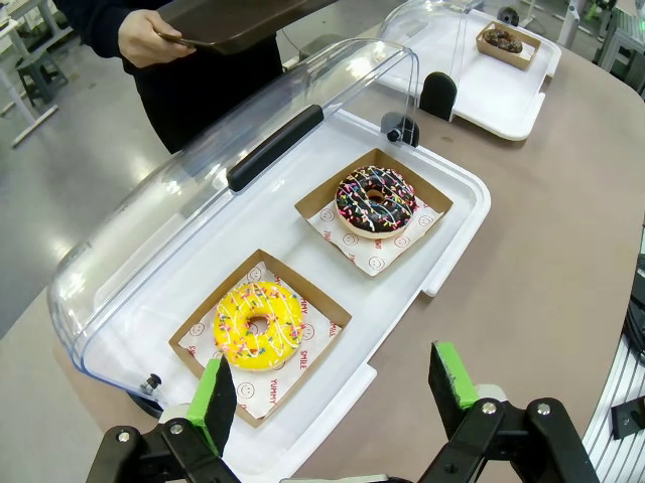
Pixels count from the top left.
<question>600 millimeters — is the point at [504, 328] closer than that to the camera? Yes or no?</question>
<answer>yes</answer>
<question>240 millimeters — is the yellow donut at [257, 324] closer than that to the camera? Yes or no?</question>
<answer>no</answer>
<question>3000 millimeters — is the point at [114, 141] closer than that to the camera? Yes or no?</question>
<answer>yes</answer>
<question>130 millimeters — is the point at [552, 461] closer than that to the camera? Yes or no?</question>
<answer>yes</answer>
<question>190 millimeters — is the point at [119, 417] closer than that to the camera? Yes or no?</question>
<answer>no</answer>
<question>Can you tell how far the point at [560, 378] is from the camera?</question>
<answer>32.9 centimeters</answer>
